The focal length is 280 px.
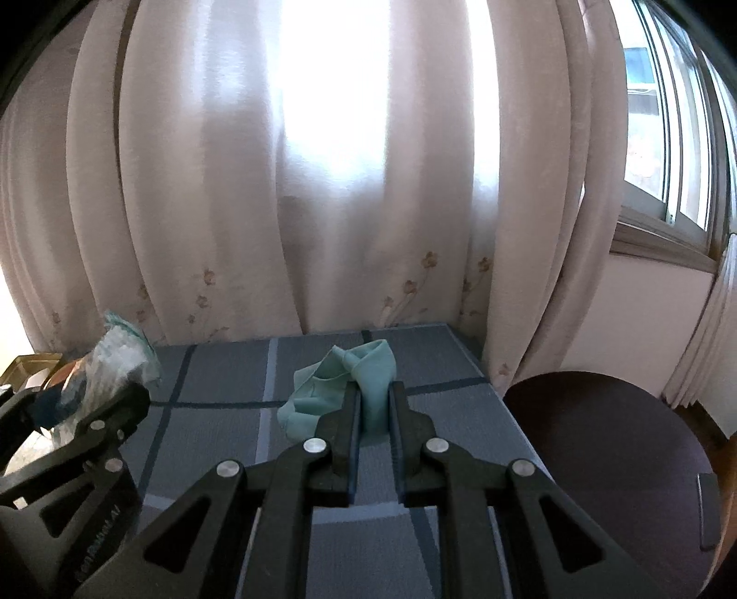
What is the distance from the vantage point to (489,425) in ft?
0.696

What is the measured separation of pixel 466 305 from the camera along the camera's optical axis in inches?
13.80

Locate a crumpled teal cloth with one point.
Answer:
[341,381]

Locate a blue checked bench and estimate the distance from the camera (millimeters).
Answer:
[220,415], 214 millimeters

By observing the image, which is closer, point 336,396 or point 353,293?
point 336,396

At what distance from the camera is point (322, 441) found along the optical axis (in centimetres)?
7.9

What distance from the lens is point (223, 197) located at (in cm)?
22.2

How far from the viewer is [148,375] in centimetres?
10.6

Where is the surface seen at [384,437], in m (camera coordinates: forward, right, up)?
(0.115, 0.005, -0.053)

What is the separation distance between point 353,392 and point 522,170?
0.193m

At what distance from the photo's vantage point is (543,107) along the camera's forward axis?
137mm

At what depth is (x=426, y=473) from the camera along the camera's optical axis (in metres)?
0.070

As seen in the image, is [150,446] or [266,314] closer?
[150,446]

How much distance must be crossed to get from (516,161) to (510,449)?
22.3cm

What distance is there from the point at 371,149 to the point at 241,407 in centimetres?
26.3

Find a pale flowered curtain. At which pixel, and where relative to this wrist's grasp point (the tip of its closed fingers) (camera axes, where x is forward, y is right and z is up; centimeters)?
(322, 184), offset (11.6, -4.9, 15.9)

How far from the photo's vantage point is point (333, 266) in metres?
0.289

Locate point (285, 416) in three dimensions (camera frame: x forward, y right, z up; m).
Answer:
(0.131, -0.044, -0.051)

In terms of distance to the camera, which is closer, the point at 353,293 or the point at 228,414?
the point at 228,414

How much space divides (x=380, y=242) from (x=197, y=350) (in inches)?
9.45
